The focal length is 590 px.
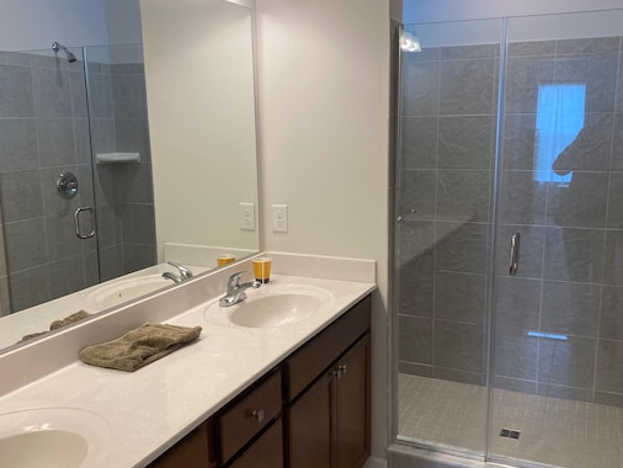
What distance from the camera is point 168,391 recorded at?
1514 millimetres

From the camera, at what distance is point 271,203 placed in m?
2.67

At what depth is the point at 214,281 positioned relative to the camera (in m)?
2.39

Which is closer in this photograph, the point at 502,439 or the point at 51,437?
the point at 51,437

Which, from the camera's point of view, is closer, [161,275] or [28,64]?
[28,64]

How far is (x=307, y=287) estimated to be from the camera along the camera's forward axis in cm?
247

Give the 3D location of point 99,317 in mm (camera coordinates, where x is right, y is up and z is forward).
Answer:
(-651, -256, 1834)

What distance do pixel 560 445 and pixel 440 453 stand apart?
58 centimetres

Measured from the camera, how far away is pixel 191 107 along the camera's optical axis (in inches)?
92.5

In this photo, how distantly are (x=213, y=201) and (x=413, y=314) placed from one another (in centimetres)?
120

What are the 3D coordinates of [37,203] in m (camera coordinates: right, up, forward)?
(-0.76, 0.08, 1.66)

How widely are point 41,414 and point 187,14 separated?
1546 mm

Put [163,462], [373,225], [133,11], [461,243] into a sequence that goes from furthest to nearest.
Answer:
[461,243], [373,225], [133,11], [163,462]

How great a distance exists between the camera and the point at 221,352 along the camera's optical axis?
5.84ft

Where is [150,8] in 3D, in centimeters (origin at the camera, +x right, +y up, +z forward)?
(-56, 79, 210)

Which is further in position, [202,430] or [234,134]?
[234,134]

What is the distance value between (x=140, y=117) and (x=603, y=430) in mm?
2501

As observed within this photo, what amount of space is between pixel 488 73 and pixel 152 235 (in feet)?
5.96

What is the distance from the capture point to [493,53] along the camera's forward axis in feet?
9.40

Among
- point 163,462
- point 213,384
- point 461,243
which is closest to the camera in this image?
point 163,462

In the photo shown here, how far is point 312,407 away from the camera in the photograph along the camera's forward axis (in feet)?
6.61

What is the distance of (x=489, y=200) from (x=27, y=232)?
2140mm

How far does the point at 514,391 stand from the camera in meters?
3.11
